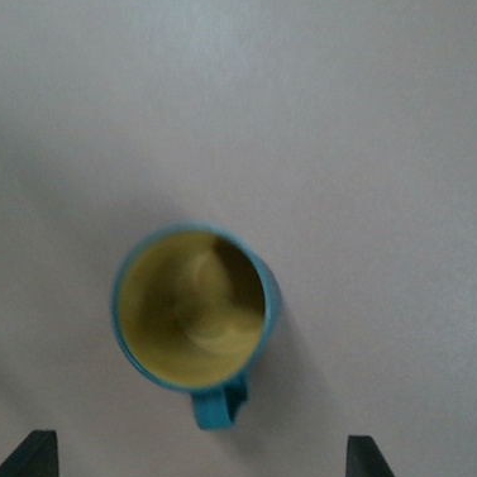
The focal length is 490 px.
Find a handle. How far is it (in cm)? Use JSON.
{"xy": [218, 406], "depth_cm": 24.9}
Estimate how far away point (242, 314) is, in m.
0.33
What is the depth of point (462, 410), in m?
0.30
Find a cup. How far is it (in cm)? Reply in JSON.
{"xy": [195, 296], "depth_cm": 33.2}
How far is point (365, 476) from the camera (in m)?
0.13
